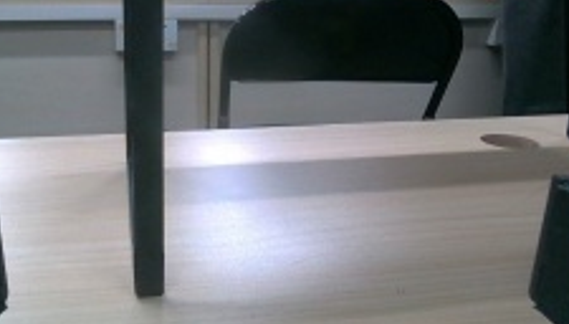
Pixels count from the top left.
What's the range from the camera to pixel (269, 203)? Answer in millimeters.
About 414 mm from the camera.
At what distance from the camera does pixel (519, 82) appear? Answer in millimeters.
The depth is 1516 mm.
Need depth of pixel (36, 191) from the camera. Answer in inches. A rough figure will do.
Estimated at 17 in.
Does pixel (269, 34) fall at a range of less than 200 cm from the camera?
Yes
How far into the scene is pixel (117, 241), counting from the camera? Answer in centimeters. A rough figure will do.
34 cm.
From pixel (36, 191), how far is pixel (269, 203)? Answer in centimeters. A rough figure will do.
Approximately 19 cm.
